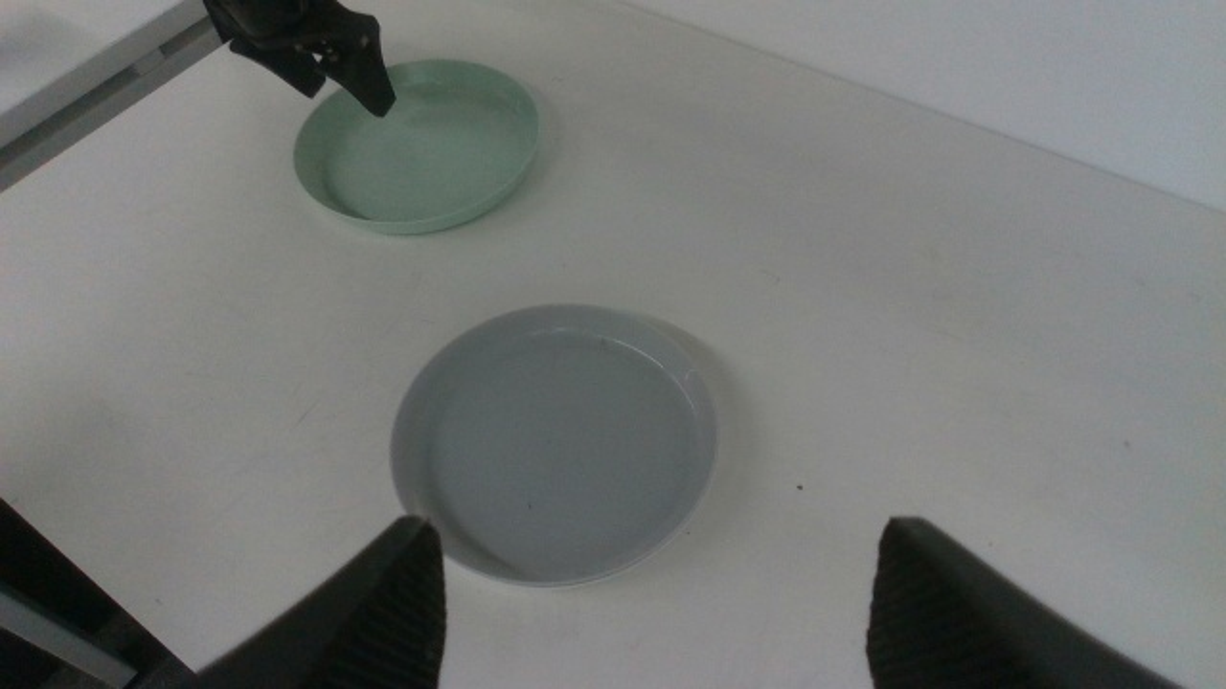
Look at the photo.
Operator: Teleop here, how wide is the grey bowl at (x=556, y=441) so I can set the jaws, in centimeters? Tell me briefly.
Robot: Around 18.3cm across.
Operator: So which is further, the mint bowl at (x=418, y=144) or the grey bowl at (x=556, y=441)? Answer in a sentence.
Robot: That would be the mint bowl.
